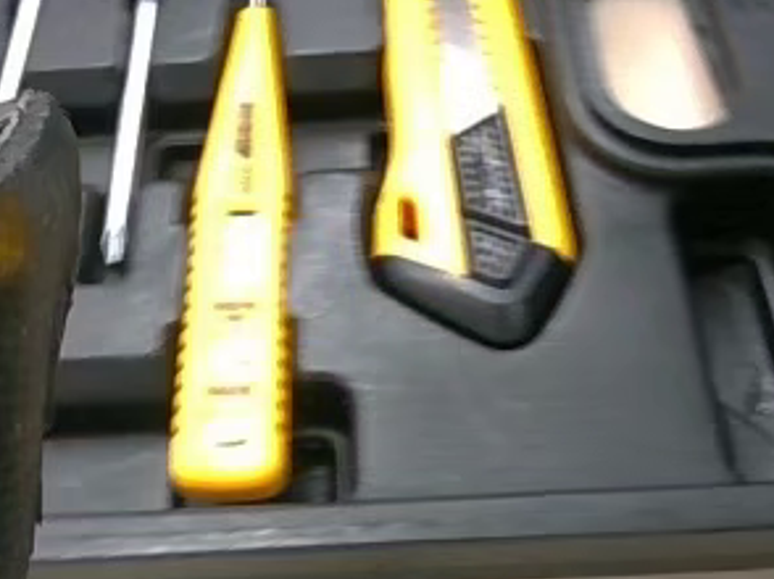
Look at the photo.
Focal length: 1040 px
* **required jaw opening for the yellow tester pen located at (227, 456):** 0.7 in
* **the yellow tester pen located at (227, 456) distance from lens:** 6.4 in
